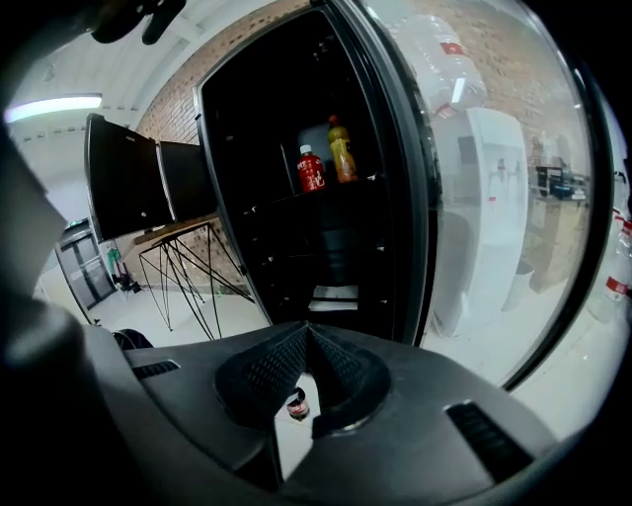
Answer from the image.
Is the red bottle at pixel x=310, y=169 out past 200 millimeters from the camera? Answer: Yes.
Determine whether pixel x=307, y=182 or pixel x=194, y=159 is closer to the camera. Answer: Pixel x=307, y=182.
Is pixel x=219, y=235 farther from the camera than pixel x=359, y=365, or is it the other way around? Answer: Pixel x=219, y=235.
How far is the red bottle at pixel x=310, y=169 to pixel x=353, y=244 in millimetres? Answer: ~310 millimeters.
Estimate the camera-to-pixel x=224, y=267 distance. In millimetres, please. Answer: ~1296 millimeters.
